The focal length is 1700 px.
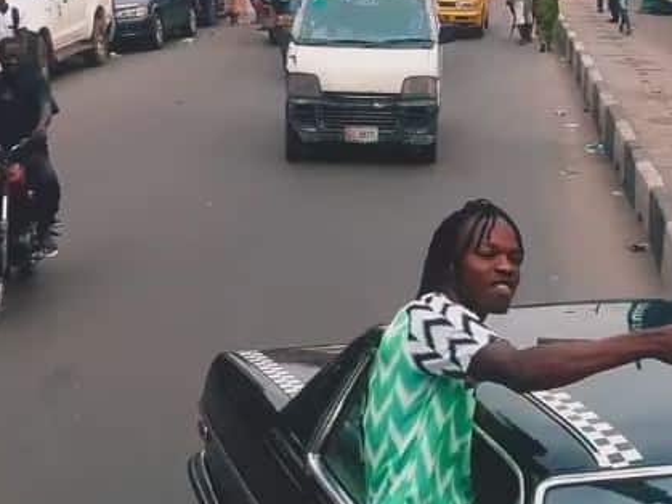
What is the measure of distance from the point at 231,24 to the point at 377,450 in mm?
33326

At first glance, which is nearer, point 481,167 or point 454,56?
point 481,167

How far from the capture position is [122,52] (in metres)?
29.9

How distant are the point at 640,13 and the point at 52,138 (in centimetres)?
2124

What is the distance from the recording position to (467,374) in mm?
3708

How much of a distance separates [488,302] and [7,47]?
7378 mm

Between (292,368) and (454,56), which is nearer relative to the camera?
(292,368)

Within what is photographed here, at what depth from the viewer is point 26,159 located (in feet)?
35.6

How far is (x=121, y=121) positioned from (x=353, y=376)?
1543cm

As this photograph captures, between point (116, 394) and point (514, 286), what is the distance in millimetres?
4853

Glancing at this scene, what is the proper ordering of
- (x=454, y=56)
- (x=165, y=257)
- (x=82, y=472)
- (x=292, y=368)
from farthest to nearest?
(x=454, y=56) > (x=165, y=257) > (x=82, y=472) > (x=292, y=368)

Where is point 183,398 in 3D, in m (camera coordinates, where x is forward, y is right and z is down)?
(8.52, -0.77, 0.74)

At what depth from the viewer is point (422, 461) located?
386 centimetres

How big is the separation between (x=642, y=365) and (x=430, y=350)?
2.28ft

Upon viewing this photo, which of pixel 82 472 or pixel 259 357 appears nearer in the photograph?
pixel 259 357

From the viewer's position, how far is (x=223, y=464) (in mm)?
5590

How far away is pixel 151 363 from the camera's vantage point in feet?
30.1

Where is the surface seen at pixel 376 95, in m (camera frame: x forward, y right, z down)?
(16.48, 0.39, -1.51)

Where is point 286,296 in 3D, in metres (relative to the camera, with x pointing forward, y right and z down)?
(10.65, -0.31, 0.28)

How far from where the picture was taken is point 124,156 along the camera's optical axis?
1699cm

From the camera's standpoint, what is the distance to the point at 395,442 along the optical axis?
12.8ft

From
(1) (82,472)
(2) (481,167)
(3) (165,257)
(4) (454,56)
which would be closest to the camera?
(1) (82,472)

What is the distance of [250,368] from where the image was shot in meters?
5.79
